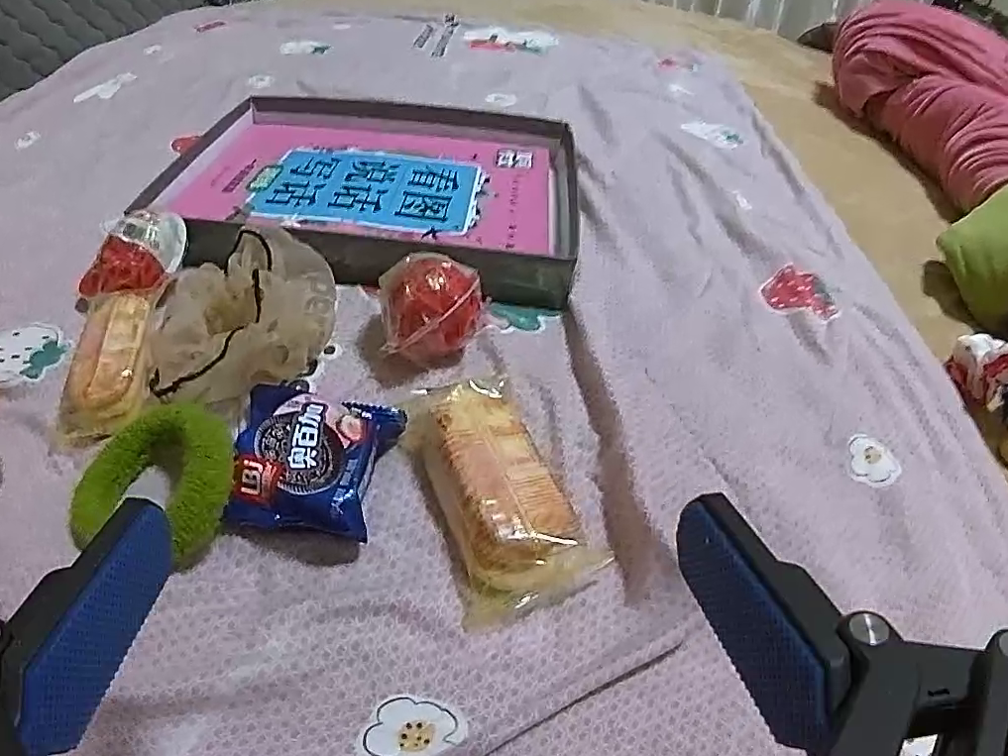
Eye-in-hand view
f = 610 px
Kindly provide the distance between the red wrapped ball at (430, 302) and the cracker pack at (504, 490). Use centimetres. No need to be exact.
Around 10cm.
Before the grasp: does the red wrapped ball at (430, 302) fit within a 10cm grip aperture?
Yes.
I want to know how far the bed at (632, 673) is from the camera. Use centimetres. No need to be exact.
Around 18cm.
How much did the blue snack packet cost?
Can't tell from the photo.
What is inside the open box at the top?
It is a pink book or sheet with a blue panel and Chinese writing.
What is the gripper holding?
The gripper isn't holding anything; its jaws are open.
